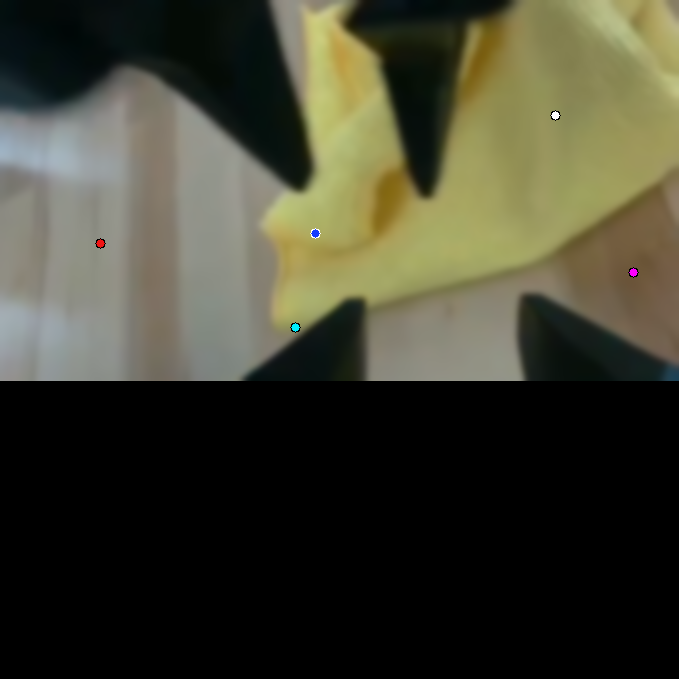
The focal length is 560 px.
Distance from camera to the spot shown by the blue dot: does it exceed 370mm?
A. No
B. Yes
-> A
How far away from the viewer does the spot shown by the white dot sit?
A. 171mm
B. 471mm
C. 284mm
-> A
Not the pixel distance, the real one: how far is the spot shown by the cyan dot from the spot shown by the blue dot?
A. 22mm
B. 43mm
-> B
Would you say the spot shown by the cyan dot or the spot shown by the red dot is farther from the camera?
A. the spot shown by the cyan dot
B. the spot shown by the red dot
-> B
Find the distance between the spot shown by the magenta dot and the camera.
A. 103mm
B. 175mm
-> B
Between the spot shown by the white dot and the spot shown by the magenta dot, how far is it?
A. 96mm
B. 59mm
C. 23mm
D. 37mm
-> B
